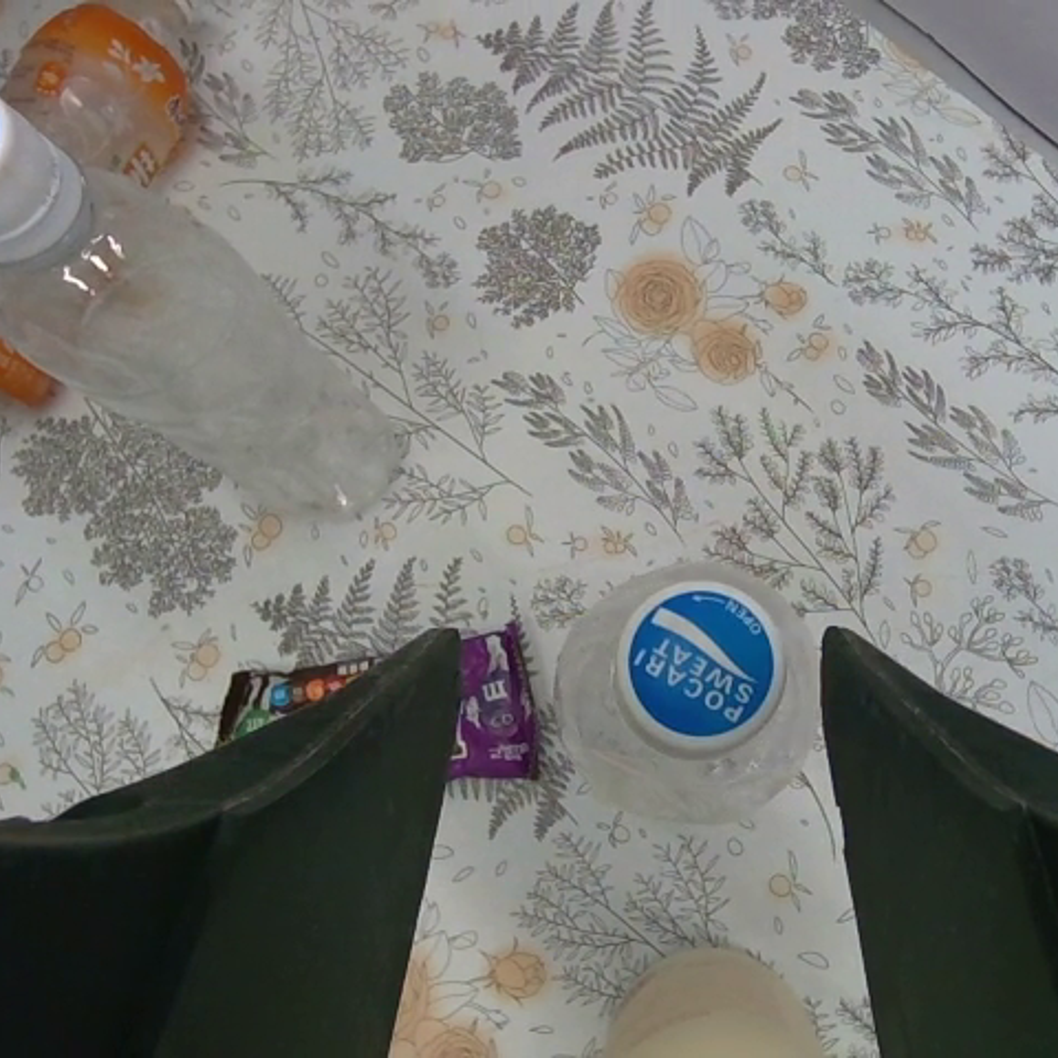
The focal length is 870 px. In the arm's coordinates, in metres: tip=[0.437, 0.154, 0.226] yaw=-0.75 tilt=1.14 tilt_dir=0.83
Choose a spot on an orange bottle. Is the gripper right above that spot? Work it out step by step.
Orange bottle: at (100, 78)
Going straight down, the gripper lands at: (656, 725)
Gap right in the picture: about -0.237 m
Gap up in the picture: about 0.265 m
Picture right, in the arm's axes = (cos(yaw), sin(yaw)) = (cos(-0.75), sin(-0.75)) = (0.732, -0.682)
Picture up, in the arm's axes = (-sin(yaw), cos(yaw)) = (0.682, 0.732)
Move = gap right * picture right + gap up * picture up = -0.237 * (0.732, -0.682) + 0.265 * (0.682, 0.732) = (0.007, 0.356) m
New position = tip + move = (0.437, 0.154) + (0.007, 0.356) = (0.444, 0.510) m
Length of the move = sqrt(0.007^2 + 0.356^2) = 0.356 m
Lined up (within 0.02 m)? 0.356 >= 0.02, so no
